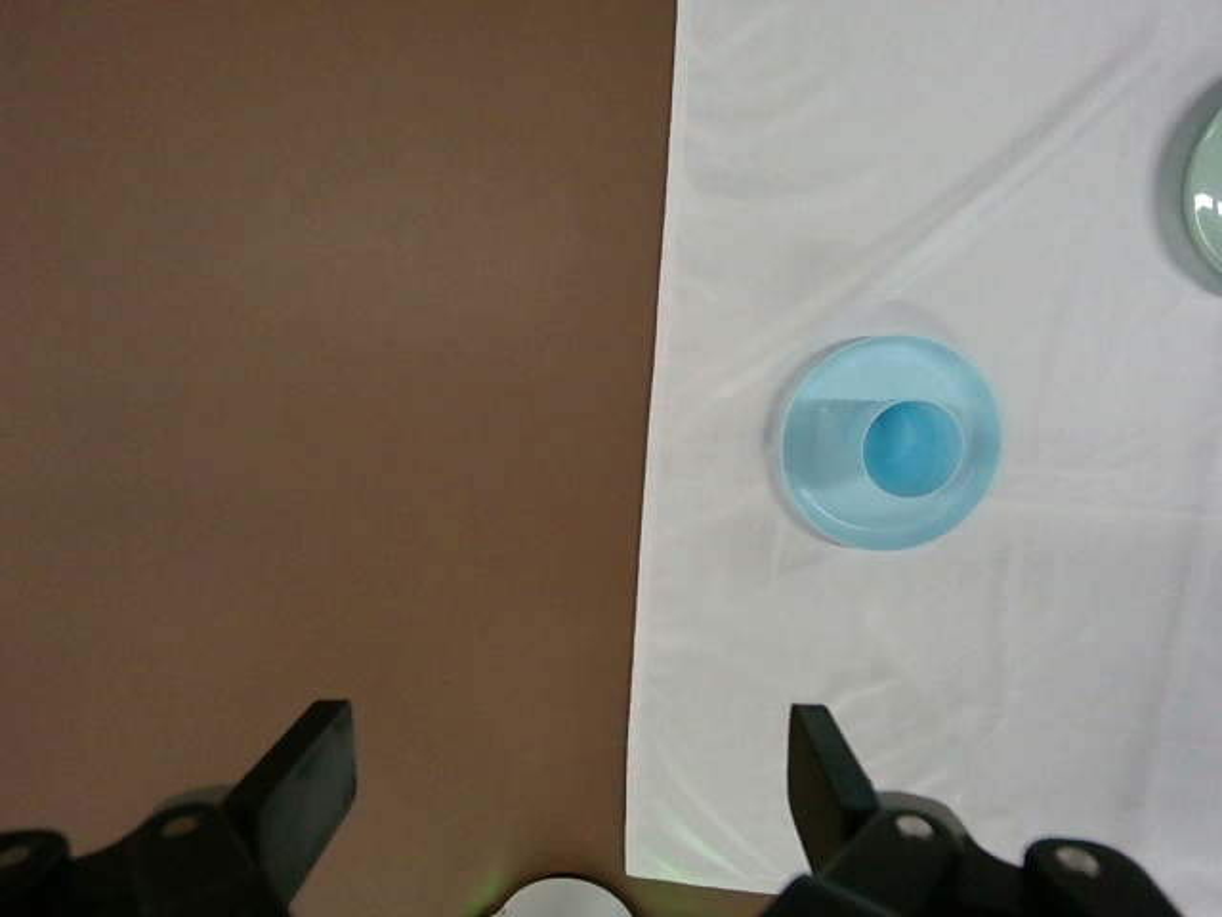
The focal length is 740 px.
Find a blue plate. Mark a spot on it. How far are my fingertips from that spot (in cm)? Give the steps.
Where the fingertips would meet: at (570, 746), depth ≈ 16.4 cm
Blue plate: at (892, 425), depth ≈ 62.3 cm
Forward = object depth - fingertip depth = 62.3 - 16.4 = 45.9 cm
Right of the fingertips ≈ 24.3 cm
Down from the fingertips ≈ -9.7 cm
Distance = √(forward² + right² + down²) = √(45.9² + 24.3² + (-9.7)²) = 52.8 cm
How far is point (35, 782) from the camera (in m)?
0.734
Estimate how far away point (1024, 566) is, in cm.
65.1
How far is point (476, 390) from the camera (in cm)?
64.3
